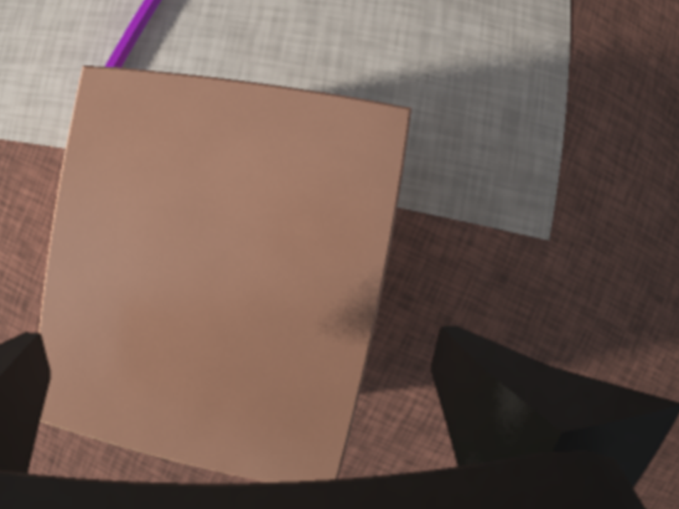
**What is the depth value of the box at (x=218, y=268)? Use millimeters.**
118

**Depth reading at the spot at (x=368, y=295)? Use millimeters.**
120

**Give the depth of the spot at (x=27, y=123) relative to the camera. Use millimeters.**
193

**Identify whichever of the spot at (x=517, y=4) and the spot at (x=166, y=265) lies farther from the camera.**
spot at (x=517, y=4)

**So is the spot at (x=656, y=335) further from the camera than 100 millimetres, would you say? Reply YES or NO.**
YES.

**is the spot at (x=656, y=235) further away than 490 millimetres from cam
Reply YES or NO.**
NO.

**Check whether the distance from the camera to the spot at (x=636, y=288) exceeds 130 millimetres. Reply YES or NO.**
YES.

